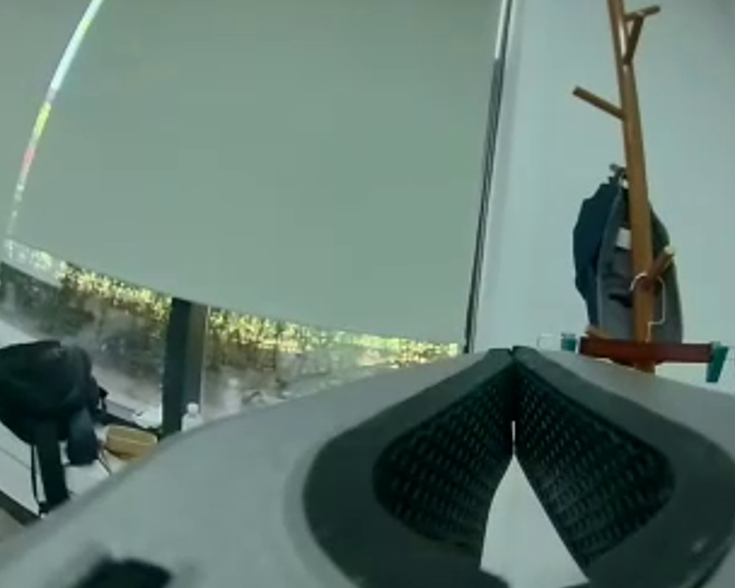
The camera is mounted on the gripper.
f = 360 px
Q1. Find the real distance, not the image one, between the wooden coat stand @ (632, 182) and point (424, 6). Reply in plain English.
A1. As the crow flies, the wooden coat stand @ (632, 182) to point (424, 6) is 111.2 cm.

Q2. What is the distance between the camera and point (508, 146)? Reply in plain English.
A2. The photo places point (508, 146) at a depth of 90.4 cm.

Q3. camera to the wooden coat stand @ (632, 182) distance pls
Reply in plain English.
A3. In camera coordinates, the wooden coat stand @ (632, 182) has a depth of 42.9 cm.

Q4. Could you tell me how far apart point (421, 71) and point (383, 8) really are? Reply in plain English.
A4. A string stretched from point (421, 71) to point (383, 8) would measure 30.4 cm.

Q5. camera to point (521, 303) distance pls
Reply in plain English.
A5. Looking through the camera, point (521, 303) is about 91.9 cm away.

